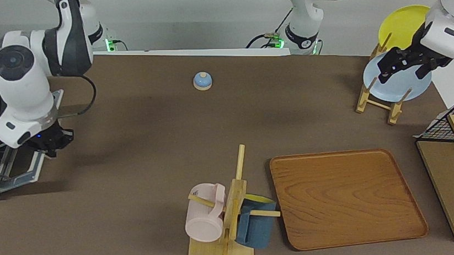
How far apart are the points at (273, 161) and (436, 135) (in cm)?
49.5
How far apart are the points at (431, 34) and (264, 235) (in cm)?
47.8
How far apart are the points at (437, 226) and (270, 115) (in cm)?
53.2
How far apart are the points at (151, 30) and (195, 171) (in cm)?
119.1
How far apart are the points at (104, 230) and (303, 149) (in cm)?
60.8
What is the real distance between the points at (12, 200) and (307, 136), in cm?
86.4
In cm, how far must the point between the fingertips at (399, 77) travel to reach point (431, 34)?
21.0
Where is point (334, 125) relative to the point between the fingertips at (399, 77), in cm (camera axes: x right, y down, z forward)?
-2.9, 11.2, 29.3
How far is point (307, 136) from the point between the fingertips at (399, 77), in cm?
32.8
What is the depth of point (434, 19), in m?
0.594
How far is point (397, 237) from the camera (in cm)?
86.6
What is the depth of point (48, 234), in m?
0.861
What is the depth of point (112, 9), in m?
1.797
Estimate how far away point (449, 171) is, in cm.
96.8
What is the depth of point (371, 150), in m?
1.014
